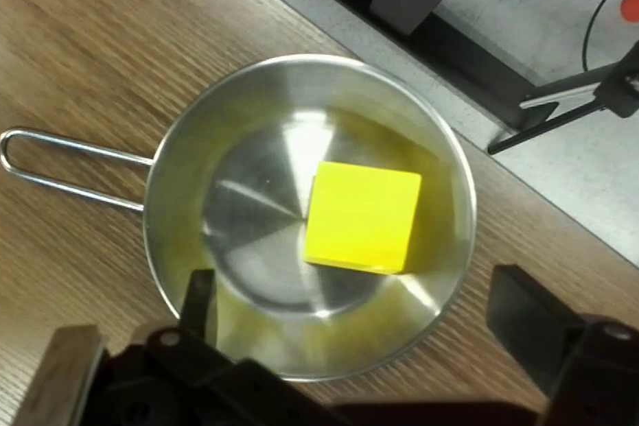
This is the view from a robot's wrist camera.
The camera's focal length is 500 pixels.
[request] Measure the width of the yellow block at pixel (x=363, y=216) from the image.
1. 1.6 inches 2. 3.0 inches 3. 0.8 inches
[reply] 1.
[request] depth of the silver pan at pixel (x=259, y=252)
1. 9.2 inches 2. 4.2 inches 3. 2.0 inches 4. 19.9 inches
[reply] 1.
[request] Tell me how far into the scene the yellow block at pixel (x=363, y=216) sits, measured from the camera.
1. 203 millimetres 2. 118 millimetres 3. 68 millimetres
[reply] 1.
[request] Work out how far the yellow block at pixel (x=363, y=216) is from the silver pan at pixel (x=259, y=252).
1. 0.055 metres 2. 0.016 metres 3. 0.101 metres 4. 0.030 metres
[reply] 1.
